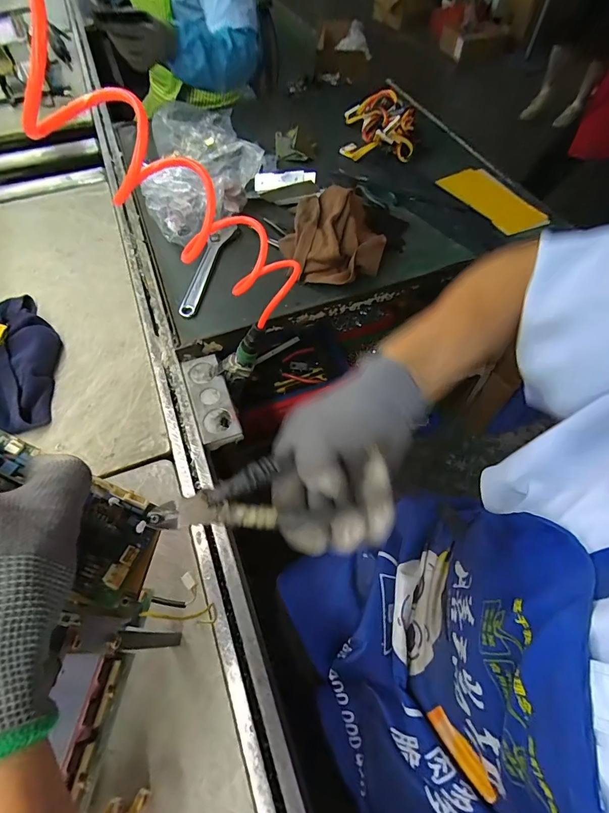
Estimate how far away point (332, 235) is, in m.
0.659
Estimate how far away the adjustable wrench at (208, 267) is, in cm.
68.8
